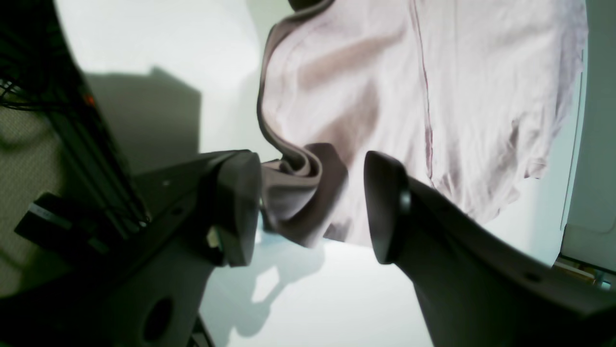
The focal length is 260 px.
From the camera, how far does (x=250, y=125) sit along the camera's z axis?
5.25 inches

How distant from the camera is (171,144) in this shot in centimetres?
12.1

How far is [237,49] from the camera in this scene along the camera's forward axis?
0.381 ft

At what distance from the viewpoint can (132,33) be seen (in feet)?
0.320

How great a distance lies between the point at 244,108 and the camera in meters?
0.128

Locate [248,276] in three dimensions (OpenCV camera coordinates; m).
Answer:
(-0.036, 0.060, 0.154)

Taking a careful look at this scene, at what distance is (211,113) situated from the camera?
123 mm

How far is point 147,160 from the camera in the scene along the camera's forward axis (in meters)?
0.119

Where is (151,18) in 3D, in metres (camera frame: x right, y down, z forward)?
(-0.059, -0.058, 0.098)

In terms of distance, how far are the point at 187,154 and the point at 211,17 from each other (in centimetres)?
6.0

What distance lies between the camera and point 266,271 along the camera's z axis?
0.160 m
